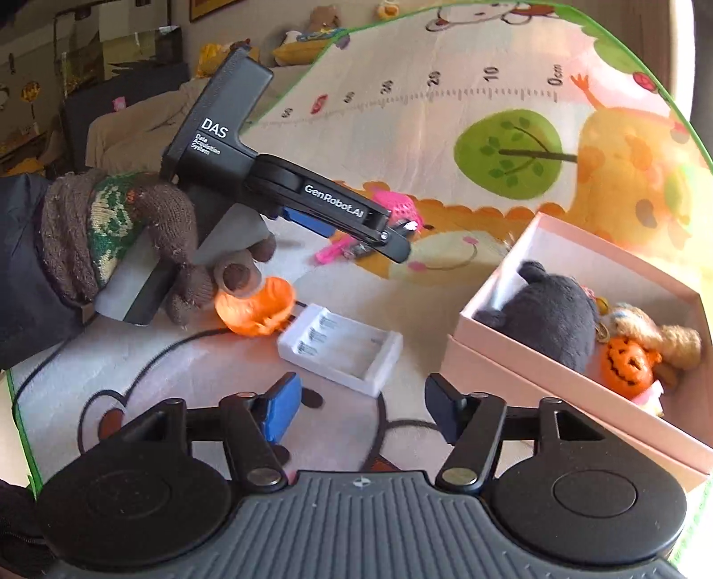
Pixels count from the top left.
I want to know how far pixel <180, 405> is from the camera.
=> About 83 millimetres.
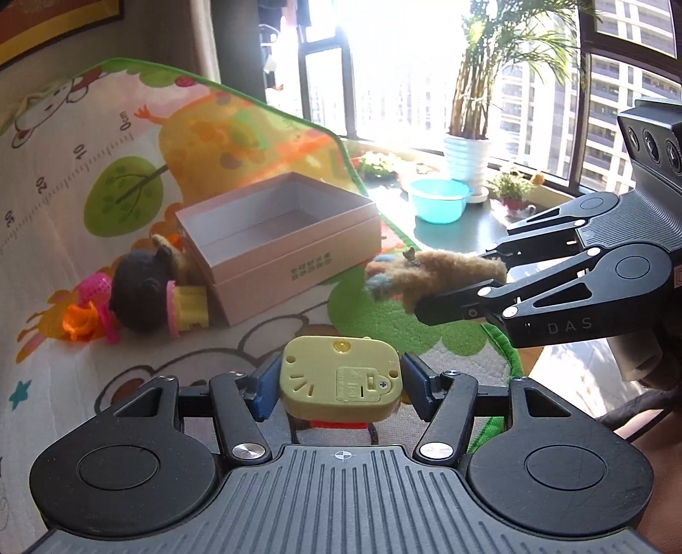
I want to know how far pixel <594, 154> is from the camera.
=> About 1355 millimetres.
